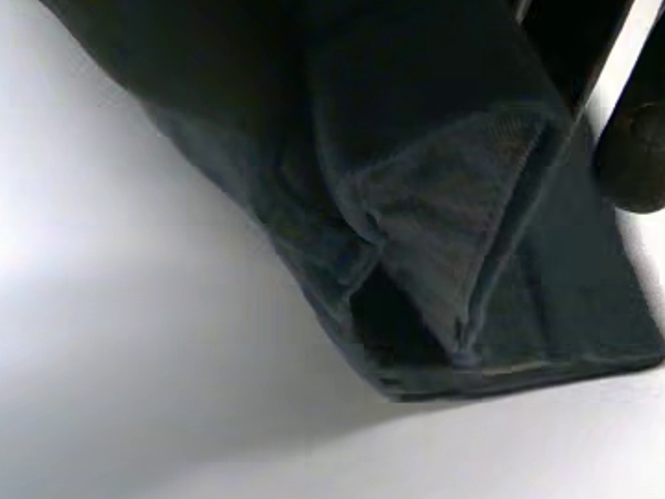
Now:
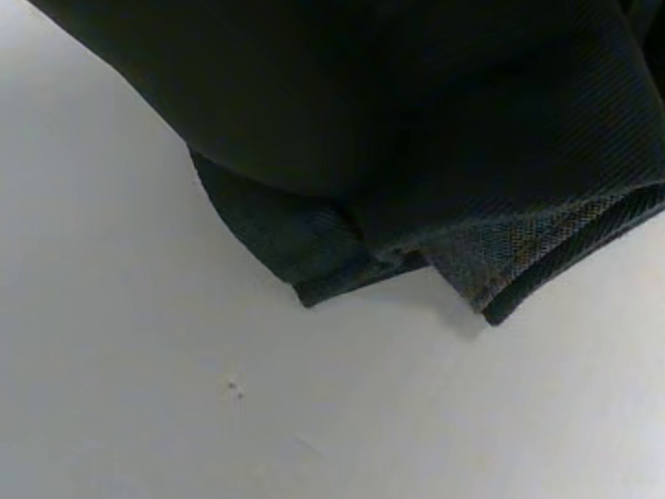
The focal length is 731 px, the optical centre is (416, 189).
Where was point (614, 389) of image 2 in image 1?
out of view
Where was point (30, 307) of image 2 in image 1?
out of view
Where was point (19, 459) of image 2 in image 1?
out of view
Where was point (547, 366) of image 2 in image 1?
out of view
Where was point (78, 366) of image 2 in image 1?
out of view
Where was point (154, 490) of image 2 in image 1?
out of view
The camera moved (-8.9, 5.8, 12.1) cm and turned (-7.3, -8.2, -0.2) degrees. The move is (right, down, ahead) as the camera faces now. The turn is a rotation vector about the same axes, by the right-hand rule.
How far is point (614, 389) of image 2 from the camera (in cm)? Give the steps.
Match in image 1: out of view, so can't triangulate
Depth ≈ 14.5 cm
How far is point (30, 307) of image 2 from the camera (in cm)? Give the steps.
Match in image 1: out of view, so can't triangulate
Depth ≈ 11.8 cm
